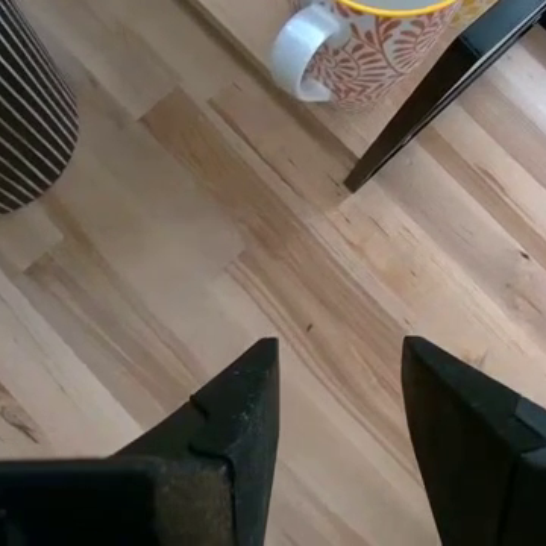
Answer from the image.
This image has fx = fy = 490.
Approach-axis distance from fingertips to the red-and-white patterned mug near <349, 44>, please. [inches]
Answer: 5.6 inches
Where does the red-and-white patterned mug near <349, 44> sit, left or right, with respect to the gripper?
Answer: right
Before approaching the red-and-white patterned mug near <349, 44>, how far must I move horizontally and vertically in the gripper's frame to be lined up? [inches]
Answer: 0.4 inches right; 2.9 inches up
